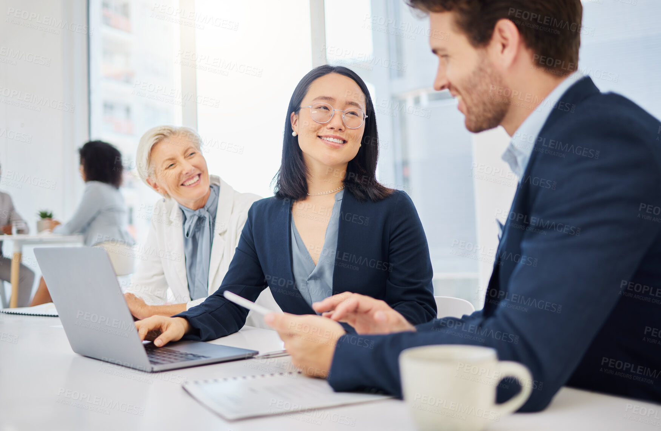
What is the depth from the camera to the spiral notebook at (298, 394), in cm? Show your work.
Edge pixels: (183, 384), (388, 398)
Actual size across the line of sight ≈ 29.3 cm
Size in the image = √((388 - 183)² + (398 - 384)²) = 205 px
Focal length ≈ 490 px
Depth = focal length × actual size / size in the image = 490 × 29.3 / 205 = 70.0 cm
